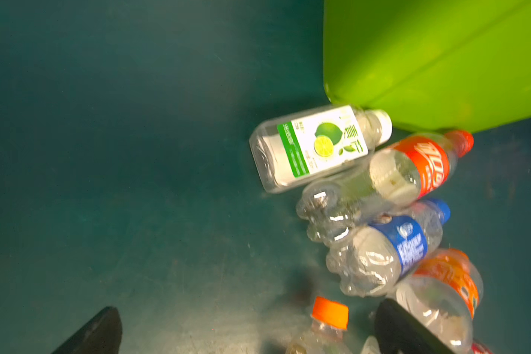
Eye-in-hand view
Work out how far the gripper fingertips are from the lime-green bin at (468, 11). Measure in centimetres. Tell me briefly.
Answer: approx 23 centimetres
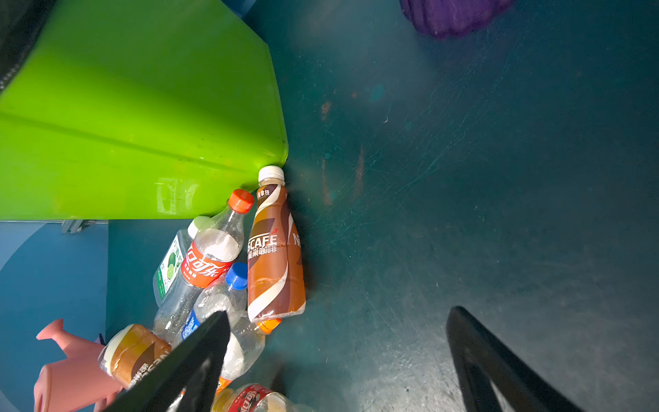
Work out how far the gripper fingertips are from the brown Nescafe bottle at (275, 286). Measure in centimetres. Tell me briefly.
Answer: approx 14 centimetres
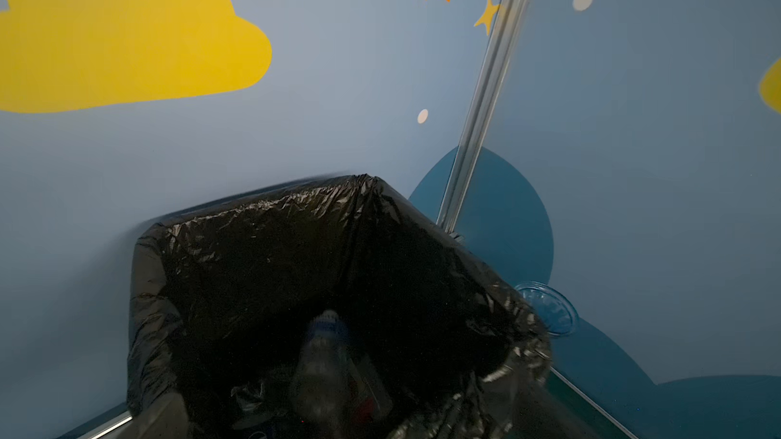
Work out how far the gripper fingertips are from the black bag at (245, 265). Measure in centimetres. Tell me briefly.
Answer: approx 32 centimetres
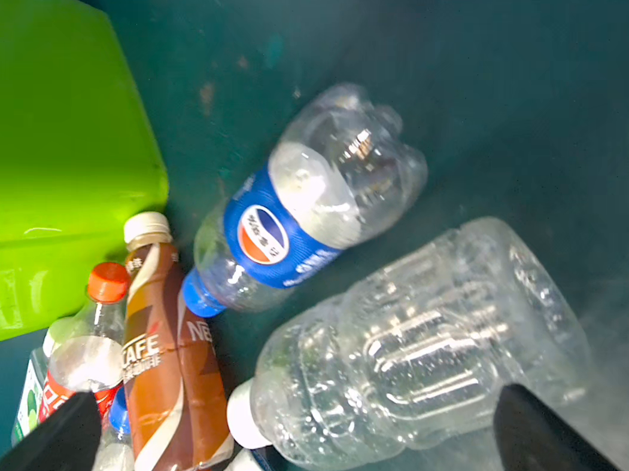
Work out how far the gripper fingertips are from the blue-labelled bottle at (339, 183). Measure in centimetres. Tell me briefly.
Answer: approx 9 centimetres
